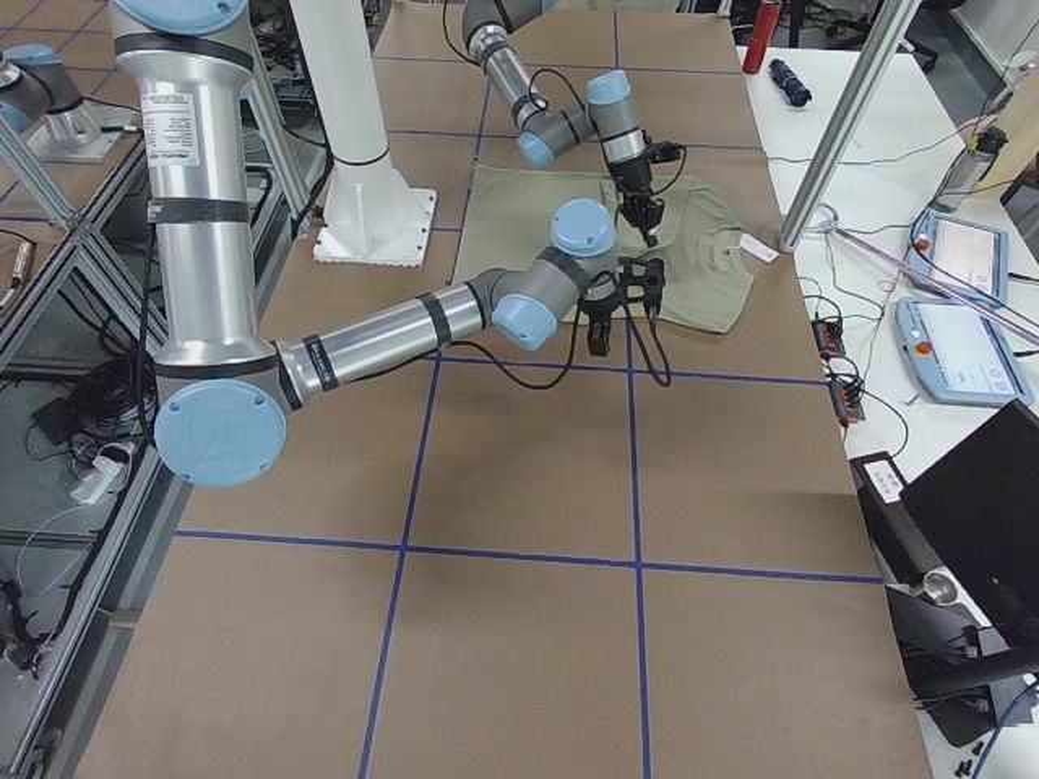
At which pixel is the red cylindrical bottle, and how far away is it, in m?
(765, 25), 1.977 m
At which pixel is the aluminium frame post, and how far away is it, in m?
(890, 26), 1.021 m
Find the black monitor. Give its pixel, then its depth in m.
(978, 505), 0.865 m
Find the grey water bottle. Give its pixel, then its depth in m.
(973, 164), 1.569 m
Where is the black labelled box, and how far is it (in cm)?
(906, 559), 106.5 cm
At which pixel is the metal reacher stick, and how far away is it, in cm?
(926, 276), 149.4 cm
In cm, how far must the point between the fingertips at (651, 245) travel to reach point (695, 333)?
21.6
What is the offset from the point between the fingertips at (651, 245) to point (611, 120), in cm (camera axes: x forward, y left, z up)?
-12.3, 10.3, 20.4
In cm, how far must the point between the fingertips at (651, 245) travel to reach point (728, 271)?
26.5
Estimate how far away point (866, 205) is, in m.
1.705
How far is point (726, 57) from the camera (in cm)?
198.0
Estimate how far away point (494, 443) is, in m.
1.135
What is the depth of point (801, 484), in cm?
109.0
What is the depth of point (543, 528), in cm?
104.2
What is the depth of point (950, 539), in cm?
93.8
